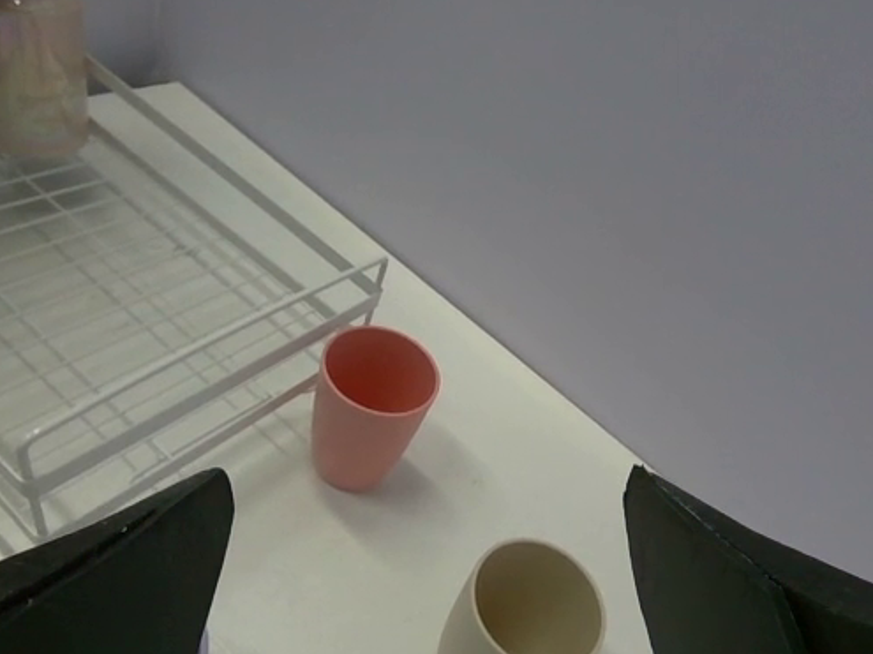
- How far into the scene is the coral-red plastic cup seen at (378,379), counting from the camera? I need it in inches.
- That's 19.4 inches.
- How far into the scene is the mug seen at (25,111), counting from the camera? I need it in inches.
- That's 20.8 inches.
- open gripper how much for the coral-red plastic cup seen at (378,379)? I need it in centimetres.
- Just about 6.9 centimetres.
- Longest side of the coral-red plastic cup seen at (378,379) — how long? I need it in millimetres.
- Around 117 millimetres, longest side.
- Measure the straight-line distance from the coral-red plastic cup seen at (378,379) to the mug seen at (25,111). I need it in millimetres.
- Just about 347 millimetres.
